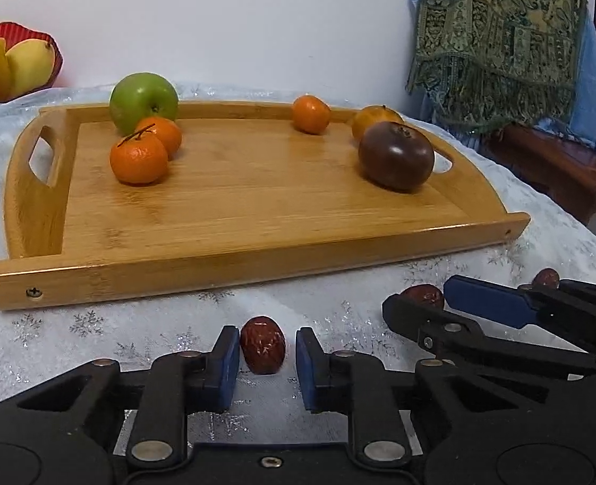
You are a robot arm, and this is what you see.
the point at (341, 203) camera range - 281 millimetres
farther from lens, the point at (534, 185) or the point at (568, 328) - the point at (534, 185)
the point at (78, 347) → the point at (289, 150) length - 252 millimetres
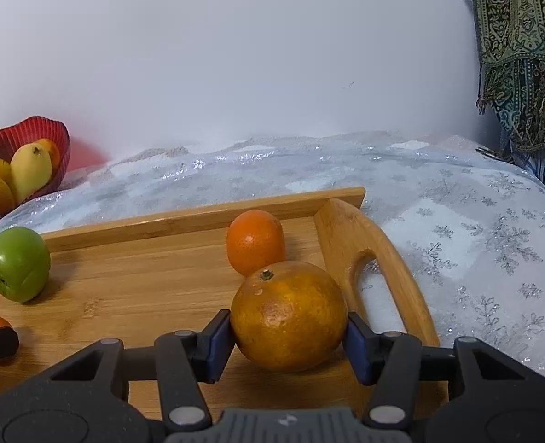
the point at (323, 292) camera range - 122 millimetres
farther from lens, the point at (416, 357) or the point at (36, 217) - the point at (36, 217)
the point at (416, 357) → the point at (286, 66) length - 519 millimetres
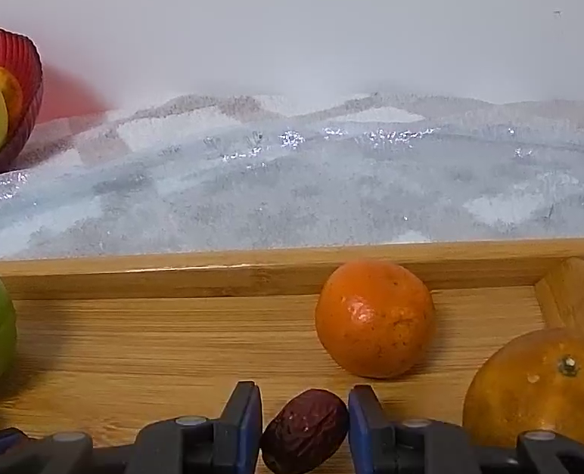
the point at (557, 313) camera range - 199 millimetres
farther from lens, the point at (426, 337) or the point at (407, 165) - the point at (407, 165)
the point at (201, 140) → the point at (557, 313) length - 289 millimetres
